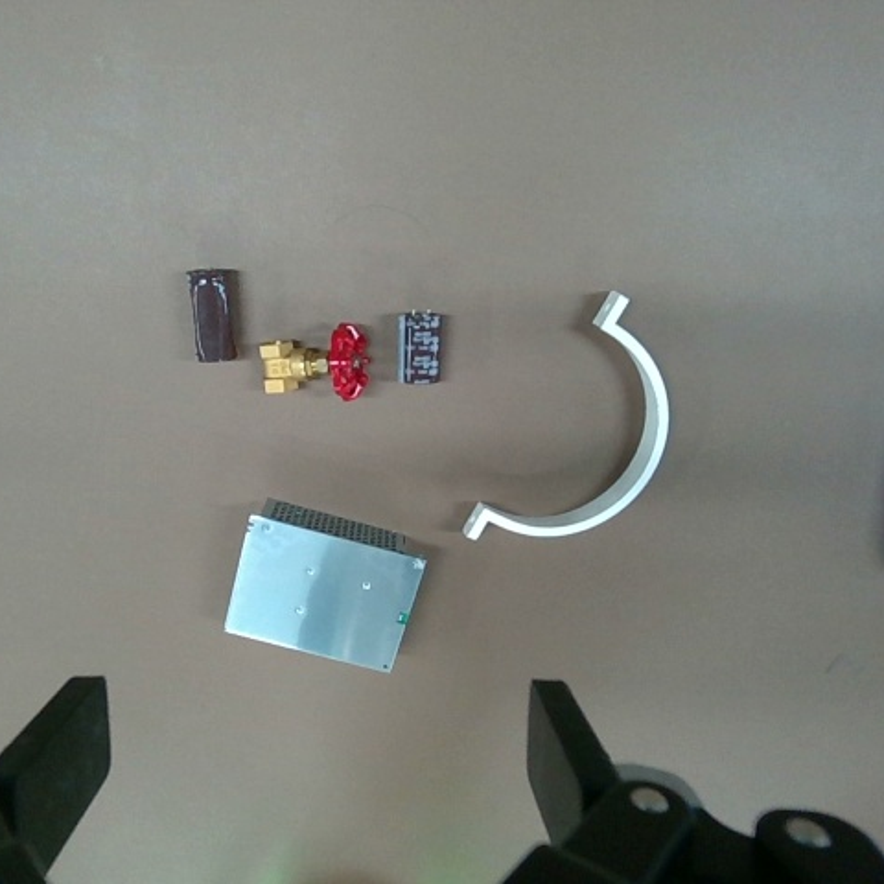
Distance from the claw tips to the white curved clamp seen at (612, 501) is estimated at 39.5 centimeters.
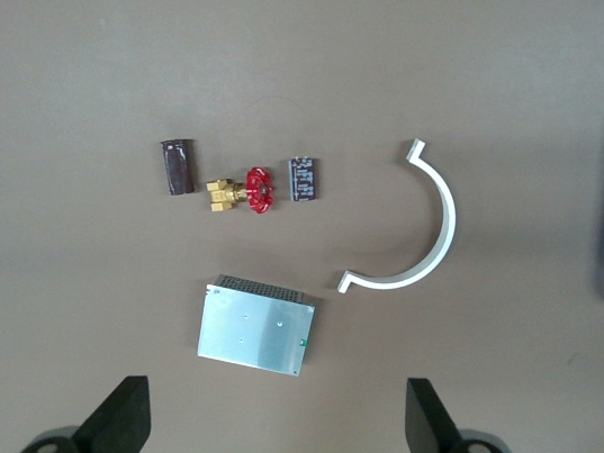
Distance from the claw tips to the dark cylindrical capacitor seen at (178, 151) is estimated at 38.5 centimeters.
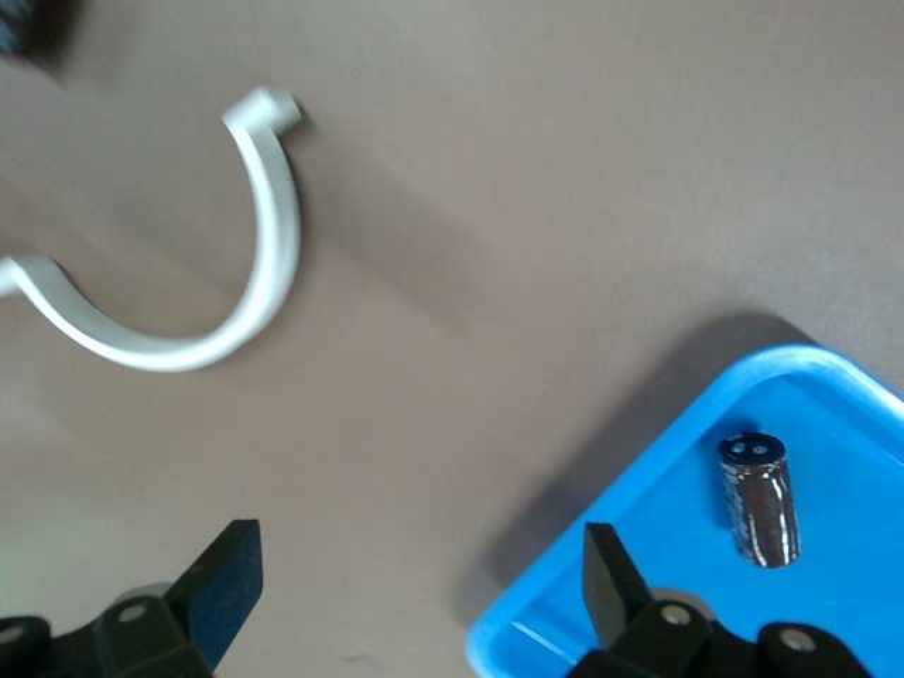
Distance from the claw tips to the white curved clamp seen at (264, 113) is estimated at 19.5 centimeters.
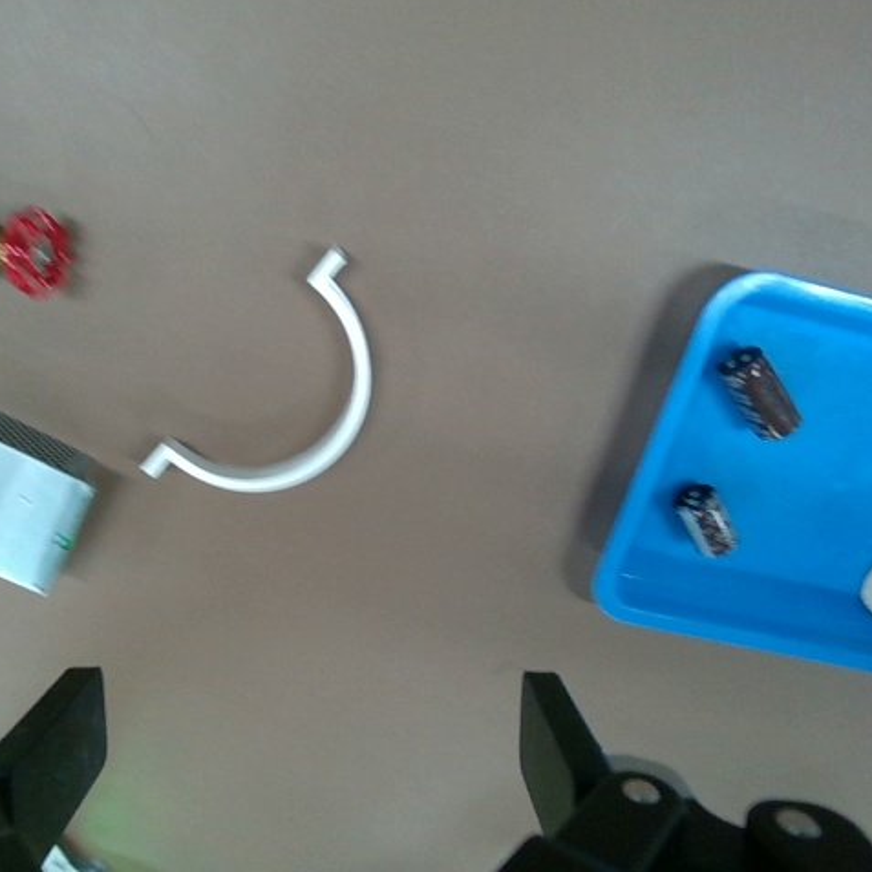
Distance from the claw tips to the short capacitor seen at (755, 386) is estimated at 41.1 centimeters.
